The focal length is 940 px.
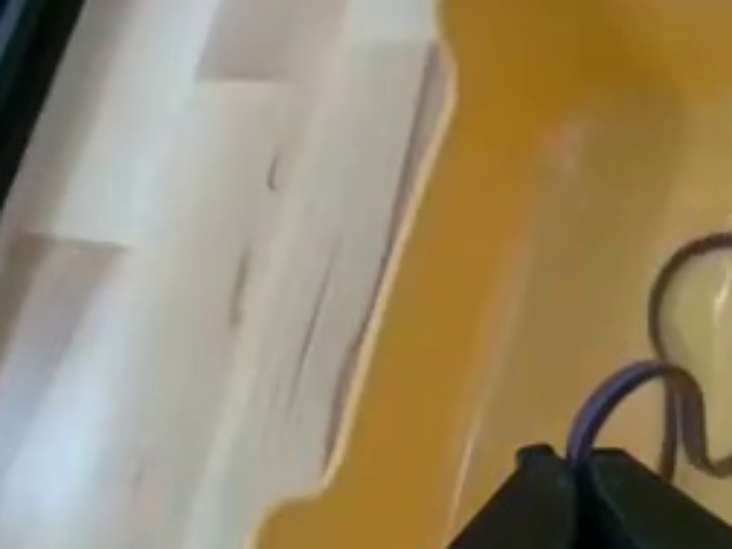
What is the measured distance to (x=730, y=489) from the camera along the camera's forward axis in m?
0.183

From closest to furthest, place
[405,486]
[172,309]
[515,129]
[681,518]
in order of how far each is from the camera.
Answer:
1. [681,518]
2. [405,486]
3. [515,129]
4. [172,309]

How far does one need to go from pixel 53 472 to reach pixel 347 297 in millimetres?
91

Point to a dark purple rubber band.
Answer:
(724, 344)

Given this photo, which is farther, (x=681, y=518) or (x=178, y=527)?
(x=178, y=527)

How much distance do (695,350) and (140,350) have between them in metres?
0.146

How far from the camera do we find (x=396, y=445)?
195 millimetres

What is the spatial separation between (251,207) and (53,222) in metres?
0.066

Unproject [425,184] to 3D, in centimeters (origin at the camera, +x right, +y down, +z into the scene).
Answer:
(1.3, -1.9, 19.8)

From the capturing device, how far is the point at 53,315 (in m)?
0.278

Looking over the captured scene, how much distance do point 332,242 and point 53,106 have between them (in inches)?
4.54

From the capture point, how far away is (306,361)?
0.786ft

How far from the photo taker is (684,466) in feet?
0.619

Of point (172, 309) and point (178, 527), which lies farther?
point (172, 309)

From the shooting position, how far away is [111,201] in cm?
28.6

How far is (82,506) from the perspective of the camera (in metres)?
0.250

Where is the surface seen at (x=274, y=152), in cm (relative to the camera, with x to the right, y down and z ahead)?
(-2.4, -3.4, 26.9)

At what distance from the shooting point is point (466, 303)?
21.0 cm
